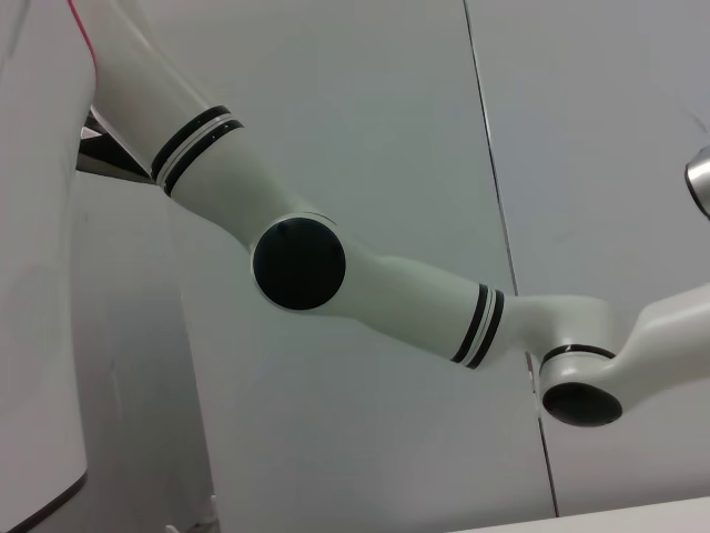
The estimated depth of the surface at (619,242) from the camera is 75 cm.
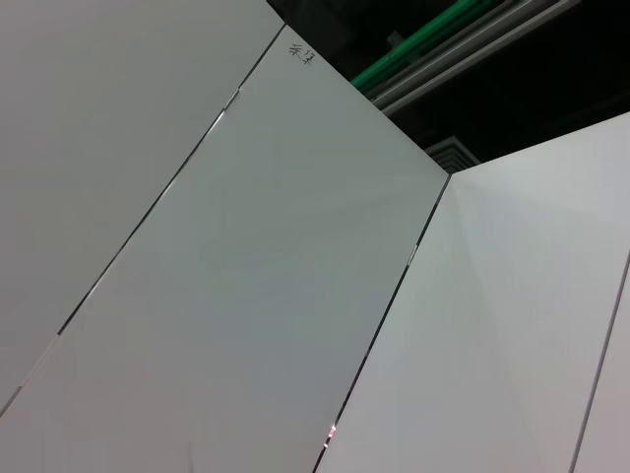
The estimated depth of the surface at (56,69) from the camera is 73 cm.
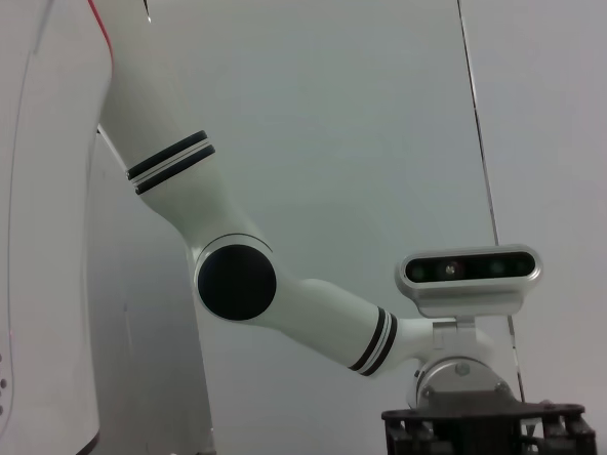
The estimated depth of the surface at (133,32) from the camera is 43 cm.
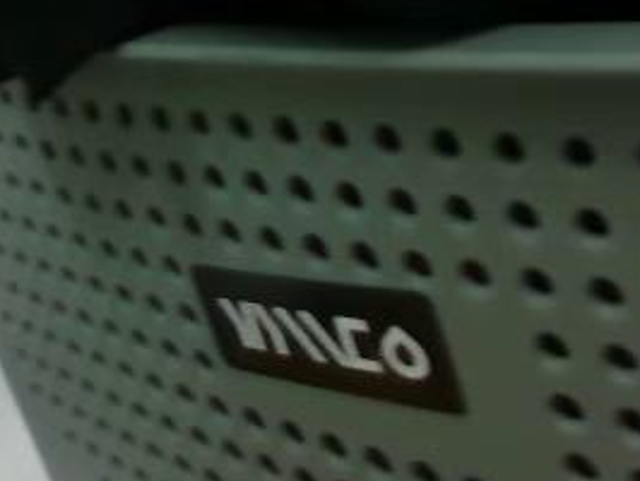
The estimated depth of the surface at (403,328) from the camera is 23 cm.
